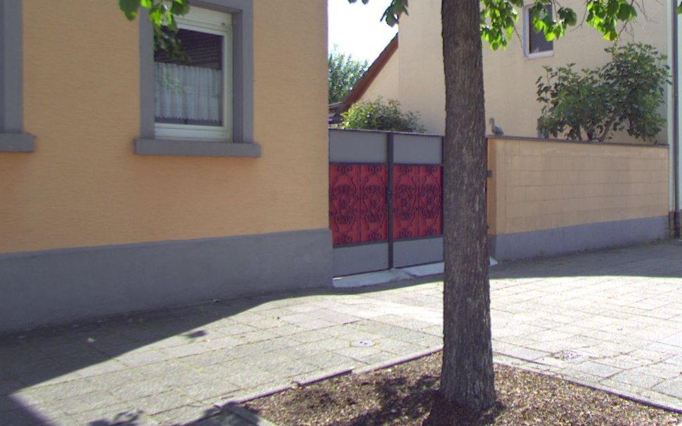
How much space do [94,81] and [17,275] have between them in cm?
173

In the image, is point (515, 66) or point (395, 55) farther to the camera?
point (395, 55)

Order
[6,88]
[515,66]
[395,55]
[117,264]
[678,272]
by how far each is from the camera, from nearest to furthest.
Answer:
1. [6,88]
2. [117,264]
3. [678,272]
4. [515,66]
5. [395,55]

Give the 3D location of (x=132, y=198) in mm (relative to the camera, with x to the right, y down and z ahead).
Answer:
(-1921, -147, 6785)

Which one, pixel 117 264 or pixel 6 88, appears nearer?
pixel 6 88

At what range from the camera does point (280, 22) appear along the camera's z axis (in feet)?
25.6

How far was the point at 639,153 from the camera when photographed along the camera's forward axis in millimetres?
13480

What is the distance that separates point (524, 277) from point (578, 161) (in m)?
4.08

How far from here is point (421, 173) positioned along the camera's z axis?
9595mm

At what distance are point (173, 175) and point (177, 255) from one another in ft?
2.49

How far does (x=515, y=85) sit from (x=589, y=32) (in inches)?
99.0

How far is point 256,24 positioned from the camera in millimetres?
7599

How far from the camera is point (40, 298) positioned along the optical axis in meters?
6.27

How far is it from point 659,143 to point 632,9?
38.3ft

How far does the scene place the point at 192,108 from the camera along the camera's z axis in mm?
7437

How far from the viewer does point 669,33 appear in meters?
14.2

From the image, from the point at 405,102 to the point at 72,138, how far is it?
1563 centimetres

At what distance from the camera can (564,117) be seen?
13767mm

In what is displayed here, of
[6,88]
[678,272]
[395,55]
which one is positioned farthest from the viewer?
[395,55]

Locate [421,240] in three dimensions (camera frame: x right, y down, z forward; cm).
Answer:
(114, 36, 959)

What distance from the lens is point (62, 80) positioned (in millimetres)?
6337

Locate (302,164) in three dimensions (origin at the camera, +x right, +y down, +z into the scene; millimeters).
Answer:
(-424, -554, 8102)

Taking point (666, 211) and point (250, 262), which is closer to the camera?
point (250, 262)
